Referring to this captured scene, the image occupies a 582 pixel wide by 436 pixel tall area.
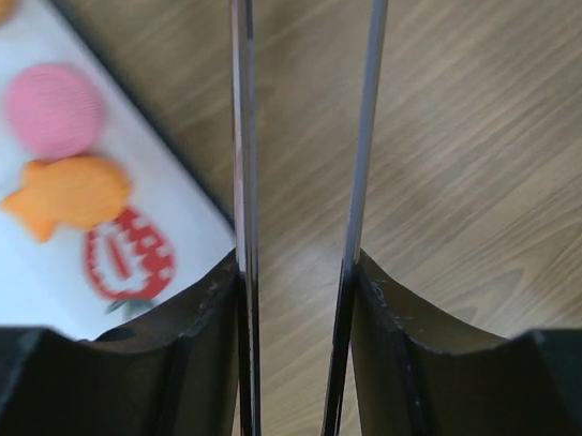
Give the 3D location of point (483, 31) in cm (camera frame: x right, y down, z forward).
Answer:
(10.1, -9.8, 21.4)

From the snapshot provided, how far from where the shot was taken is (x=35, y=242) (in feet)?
0.714

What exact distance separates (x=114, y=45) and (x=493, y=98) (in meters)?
0.198

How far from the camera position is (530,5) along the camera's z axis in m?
0.213

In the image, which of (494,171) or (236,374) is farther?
(494,171)

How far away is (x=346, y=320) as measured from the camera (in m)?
0.143

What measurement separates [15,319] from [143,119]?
0.130 meters

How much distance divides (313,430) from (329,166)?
0.520 ft

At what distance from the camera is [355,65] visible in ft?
0.700

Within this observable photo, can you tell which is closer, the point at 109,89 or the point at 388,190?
the point at 109,89

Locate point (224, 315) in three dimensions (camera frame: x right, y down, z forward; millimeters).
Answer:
(-17, 24, 106)

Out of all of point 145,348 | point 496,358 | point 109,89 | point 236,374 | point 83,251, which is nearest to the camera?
point 496,358

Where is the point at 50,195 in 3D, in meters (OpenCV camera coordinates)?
(-0.114, -0.011, 0.199)

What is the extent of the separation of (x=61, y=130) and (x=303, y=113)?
11.8 cm

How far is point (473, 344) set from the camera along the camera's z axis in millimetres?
67

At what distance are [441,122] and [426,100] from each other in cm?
1.5

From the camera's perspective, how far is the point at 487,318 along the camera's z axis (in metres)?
0.246

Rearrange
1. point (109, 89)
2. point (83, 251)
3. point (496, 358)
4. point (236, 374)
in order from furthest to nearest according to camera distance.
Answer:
1. point (83, 251)
2. point (109, 89)
3. point (236, 374)
4. point (496, 358)

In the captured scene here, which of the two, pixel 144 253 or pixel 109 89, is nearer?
pixel 109 89

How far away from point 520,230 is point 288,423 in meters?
0.177

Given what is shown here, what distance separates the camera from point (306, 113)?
0.712ft

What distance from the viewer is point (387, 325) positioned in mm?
81

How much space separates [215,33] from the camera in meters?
0.207
